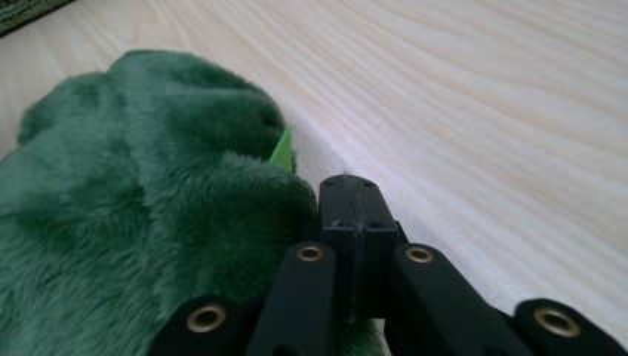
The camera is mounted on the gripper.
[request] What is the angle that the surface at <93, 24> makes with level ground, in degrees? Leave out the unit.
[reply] 0
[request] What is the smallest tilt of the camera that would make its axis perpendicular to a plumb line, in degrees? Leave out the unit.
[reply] 60
